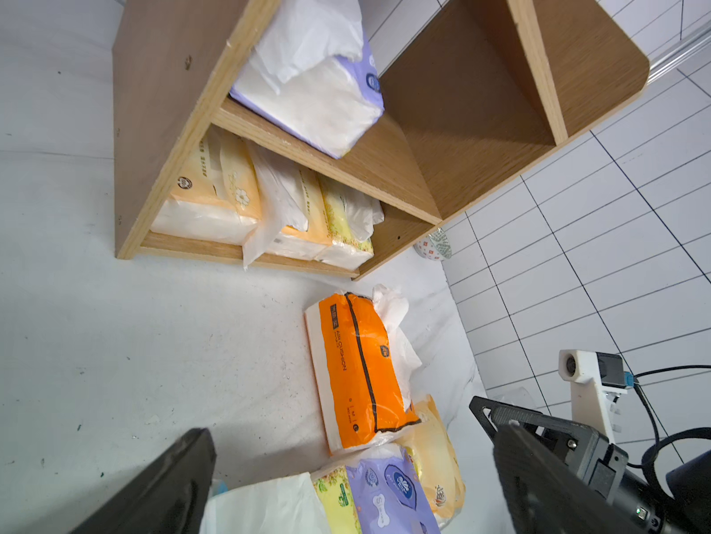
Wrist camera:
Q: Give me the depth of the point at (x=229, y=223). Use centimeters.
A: 27.6
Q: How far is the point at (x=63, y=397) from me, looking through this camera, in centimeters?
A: 18.8
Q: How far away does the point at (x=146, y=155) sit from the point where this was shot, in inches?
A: 8.2
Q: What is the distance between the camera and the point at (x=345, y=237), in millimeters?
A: 394
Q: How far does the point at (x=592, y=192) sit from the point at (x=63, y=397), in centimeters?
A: 93.4
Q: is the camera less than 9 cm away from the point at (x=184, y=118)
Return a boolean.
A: False
